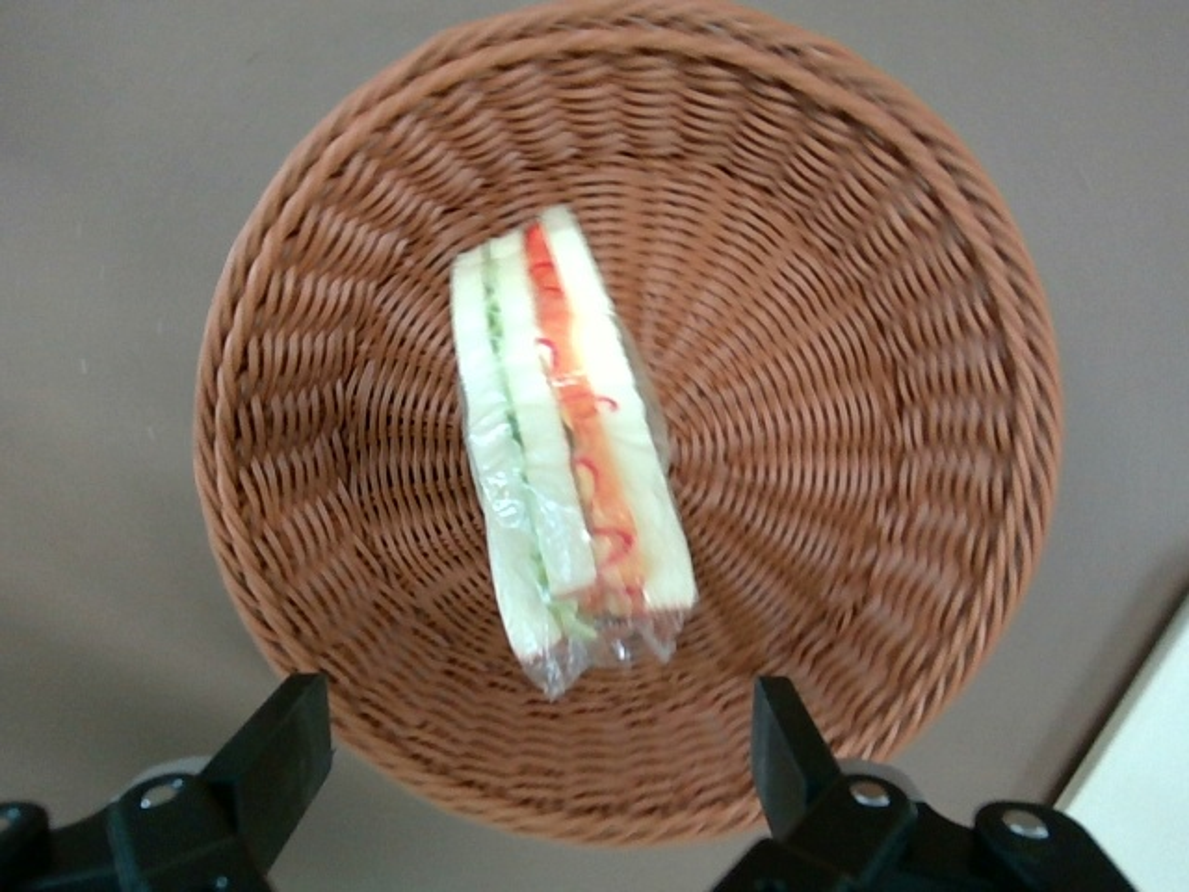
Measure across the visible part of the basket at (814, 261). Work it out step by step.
Physical size ~ 28.8 cm
Edge pixels: (197, 421), (1058, 421)
Size in pixels = 1058 - 197 = 861 px
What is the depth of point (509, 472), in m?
0.197
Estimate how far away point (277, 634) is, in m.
0.256
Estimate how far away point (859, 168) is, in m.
0.236
